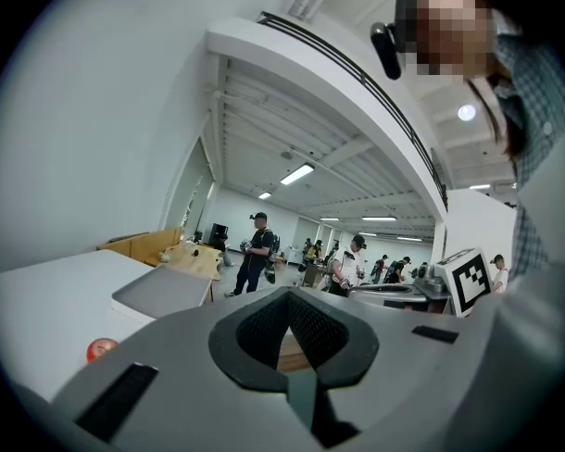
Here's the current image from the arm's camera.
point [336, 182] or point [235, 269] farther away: Point [235, 269].
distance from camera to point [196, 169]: 2.6 meters.
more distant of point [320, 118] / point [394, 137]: Point [320, 118].
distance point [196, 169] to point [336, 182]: 3.2 meters.
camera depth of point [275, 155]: 2.7 meters.
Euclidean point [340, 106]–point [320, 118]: 0.5 meters.
